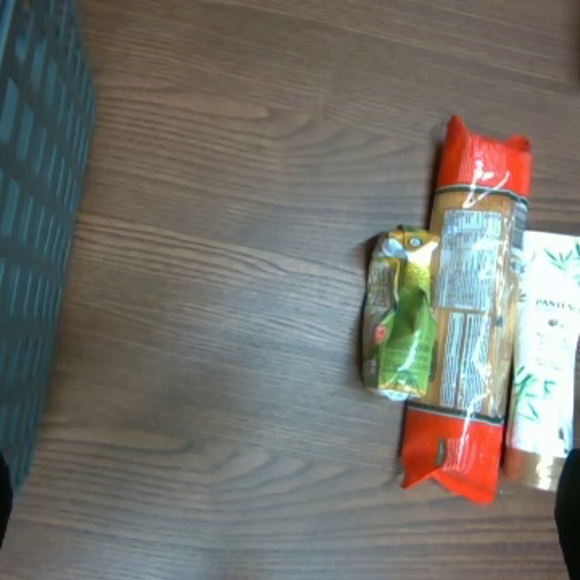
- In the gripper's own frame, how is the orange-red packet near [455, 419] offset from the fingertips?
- 13.7 cm to the right / 19.3 cm down / 24.6 cm forward
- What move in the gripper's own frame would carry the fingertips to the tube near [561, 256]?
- 24.2 cm to the right / 9.6 cm down / 34.0 cm forward
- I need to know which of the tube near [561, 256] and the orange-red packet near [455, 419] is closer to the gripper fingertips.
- the orange-red packet
